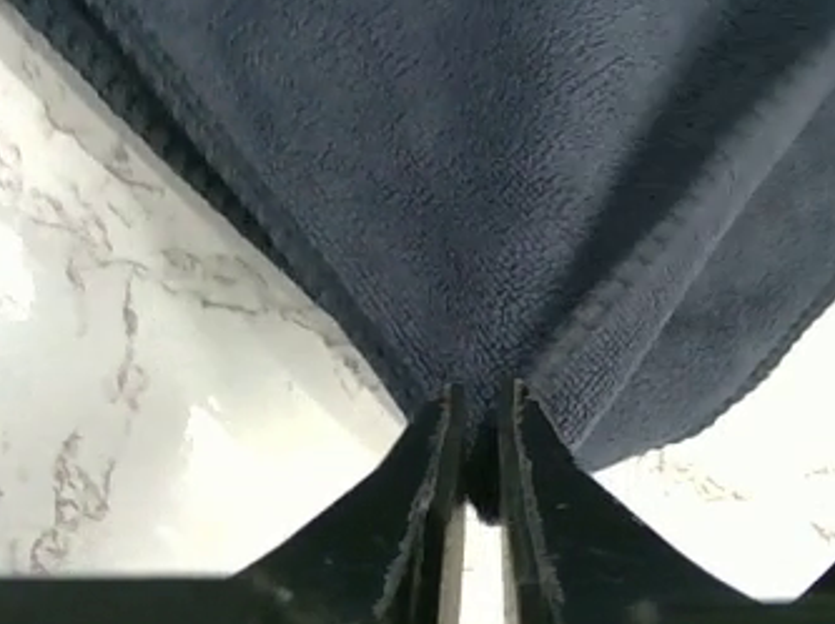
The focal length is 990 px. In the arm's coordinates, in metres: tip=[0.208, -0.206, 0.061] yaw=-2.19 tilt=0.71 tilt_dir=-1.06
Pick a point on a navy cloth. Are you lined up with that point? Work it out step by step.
Navy cloth: at (570, 16)
Where the gripper would land if it went straight down: (397, 324)
Gap right in the image ≈ 0.038 m
Gap up in the image ≈ 0.059 m
Image right, in the arm's axes = (cos(yaw), sin(yaw)) = (cos(-2.19), sin(-2.19)) = (-0.580, -0.814)
Image up, in the arm's axes = (-sin(yaw), cos(yaw)) = (0.814, -0.580)
Move = gap right × image right + gap up × image up = 0.038 × (-0.580, -0.814) + 0.059 × (0.814, -0.580) = (0.026, -0.065) m
New position = tip + move = (0.208, -0.206) + (0.026, -0.065) = (0.234, -0.271) m
Distance to move = √(0.026² + (-0.065)²) = 0.070 m
Lined up (within 0.02 m)? 0.070 ≥ 0.02, so no
